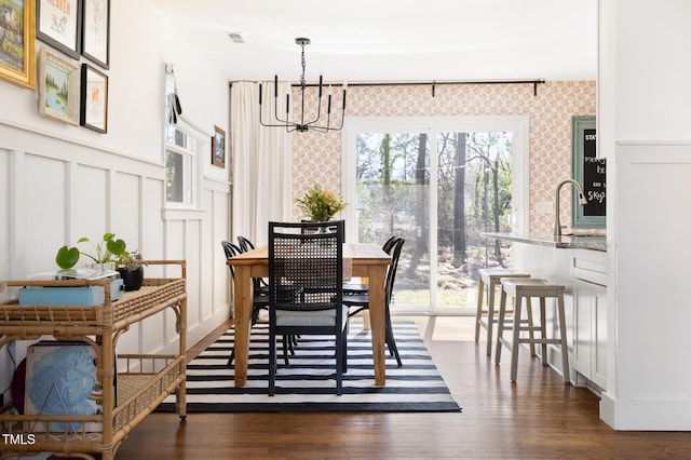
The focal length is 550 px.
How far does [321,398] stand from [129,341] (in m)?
1.21

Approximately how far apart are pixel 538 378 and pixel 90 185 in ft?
9.69

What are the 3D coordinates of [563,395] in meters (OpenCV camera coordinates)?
(1.28, 0.97, 3.24)

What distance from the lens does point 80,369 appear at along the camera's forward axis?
2070mm

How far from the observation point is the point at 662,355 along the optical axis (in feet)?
8.94

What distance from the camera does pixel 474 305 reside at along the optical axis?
6.16 m

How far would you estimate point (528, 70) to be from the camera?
5.63m

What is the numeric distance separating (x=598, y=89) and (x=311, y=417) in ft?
7.62

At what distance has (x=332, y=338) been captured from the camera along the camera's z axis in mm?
4754

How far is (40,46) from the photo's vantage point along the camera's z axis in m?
2.42

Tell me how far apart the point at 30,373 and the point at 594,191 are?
5.65 metres

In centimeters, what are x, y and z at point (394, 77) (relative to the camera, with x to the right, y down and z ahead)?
(52, -163, 587)

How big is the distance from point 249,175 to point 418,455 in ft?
13.8

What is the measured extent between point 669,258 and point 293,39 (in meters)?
3.34

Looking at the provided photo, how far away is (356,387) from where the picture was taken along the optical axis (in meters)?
3.38

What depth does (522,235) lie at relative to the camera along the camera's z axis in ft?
14.8

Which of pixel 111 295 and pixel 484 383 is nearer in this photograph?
pixel 111 295

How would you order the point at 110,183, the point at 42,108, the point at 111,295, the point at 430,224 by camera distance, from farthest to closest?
the point at 430,224, the point at 110,183, the point at 42,108, the point at 111,295

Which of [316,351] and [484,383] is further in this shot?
[316,351]

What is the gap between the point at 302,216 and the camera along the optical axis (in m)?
6.07

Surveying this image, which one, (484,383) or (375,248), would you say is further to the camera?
(375,248)

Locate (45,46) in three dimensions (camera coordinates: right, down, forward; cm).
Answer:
(-133, -82, 246)

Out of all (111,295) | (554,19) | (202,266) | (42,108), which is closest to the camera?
(111,295)
